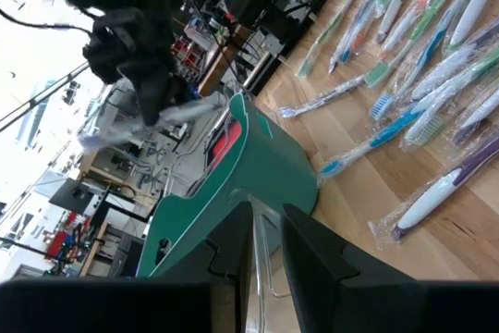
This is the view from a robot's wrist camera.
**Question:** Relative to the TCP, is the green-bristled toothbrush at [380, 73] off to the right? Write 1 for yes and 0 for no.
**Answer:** 1

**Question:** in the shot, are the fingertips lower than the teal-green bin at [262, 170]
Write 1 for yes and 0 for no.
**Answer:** 1

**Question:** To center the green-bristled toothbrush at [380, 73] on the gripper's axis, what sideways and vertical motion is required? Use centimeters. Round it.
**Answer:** 15 right, then 4 up

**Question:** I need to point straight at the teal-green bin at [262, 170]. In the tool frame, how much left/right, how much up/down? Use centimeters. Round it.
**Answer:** 1 right, then 5 down

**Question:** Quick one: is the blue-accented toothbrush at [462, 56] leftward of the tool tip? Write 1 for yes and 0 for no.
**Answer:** 0

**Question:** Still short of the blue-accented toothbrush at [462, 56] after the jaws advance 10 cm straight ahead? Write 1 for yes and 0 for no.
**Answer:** 1

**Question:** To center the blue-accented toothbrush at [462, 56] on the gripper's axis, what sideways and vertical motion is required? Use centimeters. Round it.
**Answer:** 18 right, then 6 up

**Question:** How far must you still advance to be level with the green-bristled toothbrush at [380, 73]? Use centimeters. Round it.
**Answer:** 28

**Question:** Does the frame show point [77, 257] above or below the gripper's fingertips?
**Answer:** below

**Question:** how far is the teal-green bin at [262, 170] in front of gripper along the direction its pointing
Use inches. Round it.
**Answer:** 7

